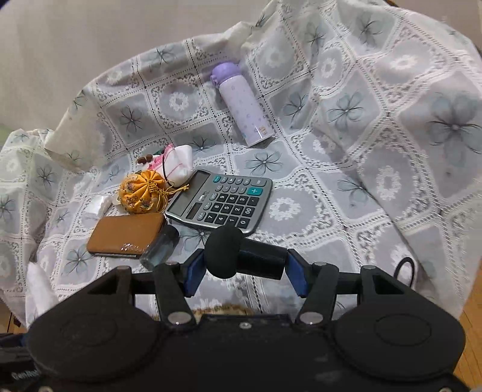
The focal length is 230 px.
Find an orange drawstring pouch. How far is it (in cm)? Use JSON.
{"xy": [142, 193], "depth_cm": 34.8}
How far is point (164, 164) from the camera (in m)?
0.37
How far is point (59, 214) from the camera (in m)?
0.42
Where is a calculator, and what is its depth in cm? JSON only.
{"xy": [223, 202], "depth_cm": 33.9}
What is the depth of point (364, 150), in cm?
28.3
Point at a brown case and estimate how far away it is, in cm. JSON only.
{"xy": [126, 231], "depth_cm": 32.2}
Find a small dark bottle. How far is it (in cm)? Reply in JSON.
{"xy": [160, 247], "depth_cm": 28.0}
